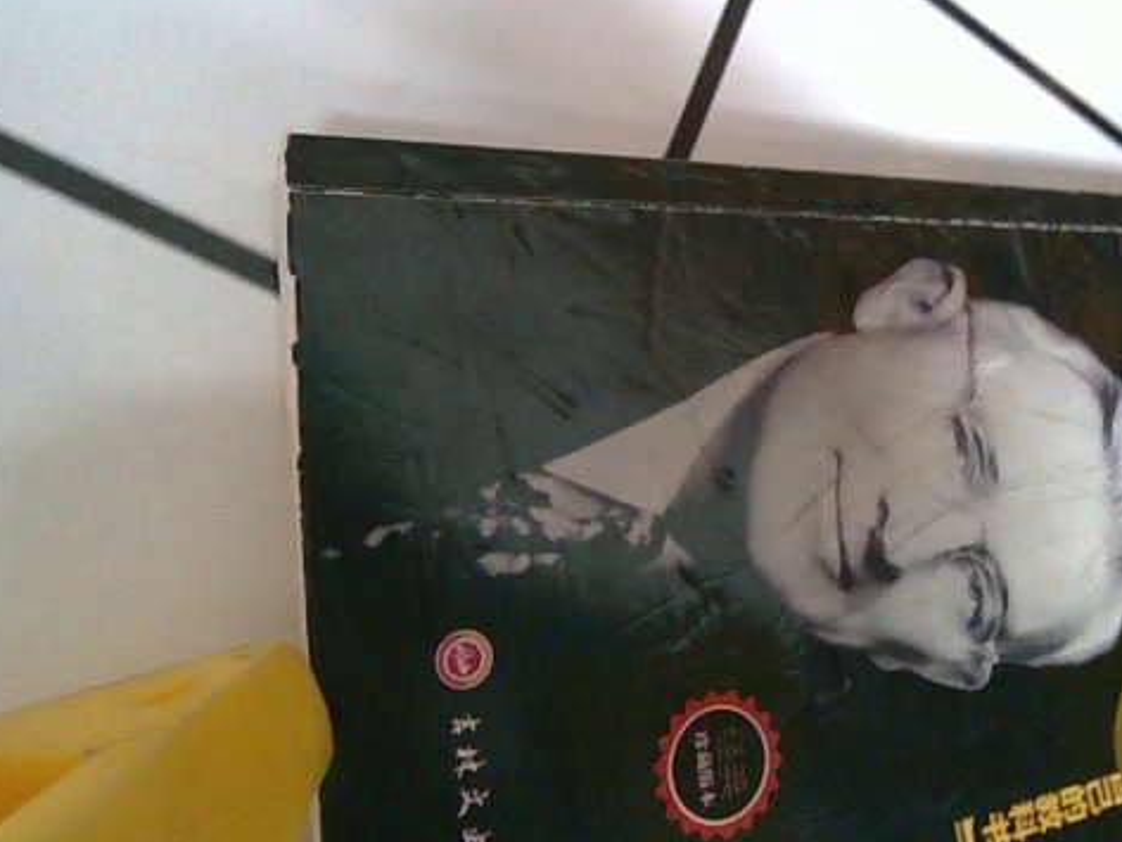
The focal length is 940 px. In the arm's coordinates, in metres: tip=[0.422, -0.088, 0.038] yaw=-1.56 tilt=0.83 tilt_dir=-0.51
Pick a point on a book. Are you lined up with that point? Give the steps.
Book: pixel (760, 511)
Going straight down, the gripper lands at: (650, 684)
Error right in the image: about 0.014 m
Error up in the image: about 0.021 m
Image right, in the arm's axes = (cos(yaw), sin(yaw)) = (cos(-1.56), sin(-1.56)) = (0.011, -1.000)
Image up, in the arm's axes = (-sin(yaw), cos(yaw)) = (1.000, 0.011)
Move = error right * image right + error up * image up = 0.014 * (0.011, -1.000) + 0.021 * (1.000, 0.011) = (0.021, -0.014) m
New position = tip + move = (0.422, -0.088) + (0.021, -0.014) = (0.443, -0.102) m
Distance to move = sqrt(0.021^2 + (-0.014)^2) = 0.025 m
Lined up (within 0.02 m)? 0.025 >= 0.02, so no
